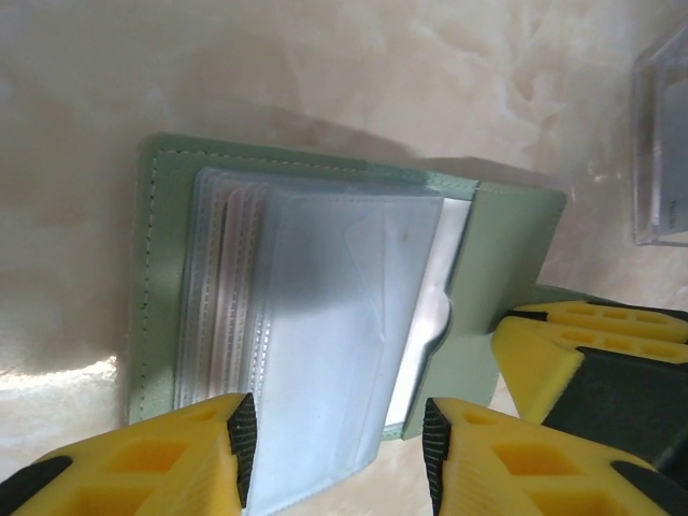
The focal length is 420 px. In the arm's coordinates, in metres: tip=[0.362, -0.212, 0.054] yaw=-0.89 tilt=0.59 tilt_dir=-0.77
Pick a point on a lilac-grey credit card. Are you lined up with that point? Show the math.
Lilac-grey credit card: pixel (661, 151)
Going straight down, the gripper lands at: (299, 371)
Offset right in the image ≈ 0.193 m
Offset up in the image ≈ 0.042 m
Image right, in the arm's axes = (cos(yaw), sin(yaw)) = (cos(-0.89), sin(-0.89)) = (0.629, -0.777)
Image up, in the arm's axes = (-sin(yaw), cos(yaw)) = (0.777, 0.629)
Move = offset right × image right + offset up × image up = 0.193 × (0.629, -0.777) + 0.042 × (0.777, 0.629) = (0.154, -0.124) m
Goal = tip + move = (0.362, -0.212) + (0.154, -0.124) = (0.516, -0.336) m
Distance to move = √(0.154² + (-0.124)²) = 0.198 m
Lined up (within 0.02 m)? 0.198 ≥ 0.02, so no
